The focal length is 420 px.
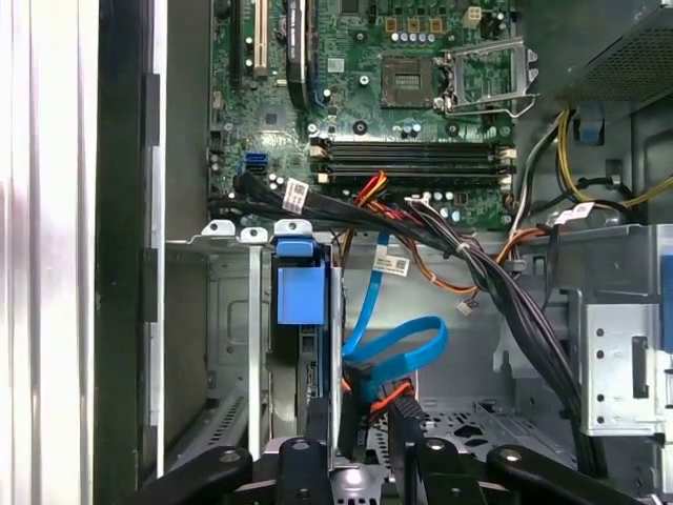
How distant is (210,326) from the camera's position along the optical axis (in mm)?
344

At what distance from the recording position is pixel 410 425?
13.1 cm

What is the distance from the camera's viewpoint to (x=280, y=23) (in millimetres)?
334

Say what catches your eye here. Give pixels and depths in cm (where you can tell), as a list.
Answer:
- disk (300, 296): 19.3 cm
- blue cable (429, 350)
- black connector (358, 377): 21.4 cm

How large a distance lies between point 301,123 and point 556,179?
21.8 cm

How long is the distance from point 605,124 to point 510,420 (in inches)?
10.22

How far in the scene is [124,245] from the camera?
0.174 metres

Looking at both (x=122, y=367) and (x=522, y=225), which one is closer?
(x=122, y=367)

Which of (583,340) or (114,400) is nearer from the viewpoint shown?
(114,400)

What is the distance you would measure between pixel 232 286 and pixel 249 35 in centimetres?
20.3

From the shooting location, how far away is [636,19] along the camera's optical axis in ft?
0.711

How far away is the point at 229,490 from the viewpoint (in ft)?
0.324

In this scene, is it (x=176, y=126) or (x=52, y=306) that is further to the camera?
(x=52, y=306)

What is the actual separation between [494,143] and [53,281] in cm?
38.1

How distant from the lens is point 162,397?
0.591 ft

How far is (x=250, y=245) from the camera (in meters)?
0.195

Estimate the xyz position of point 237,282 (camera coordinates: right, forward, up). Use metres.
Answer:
(-0.080, 0.345, -0.021)

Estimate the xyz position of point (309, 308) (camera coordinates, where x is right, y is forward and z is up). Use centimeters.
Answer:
(-1.1, 19.3, -2.4)
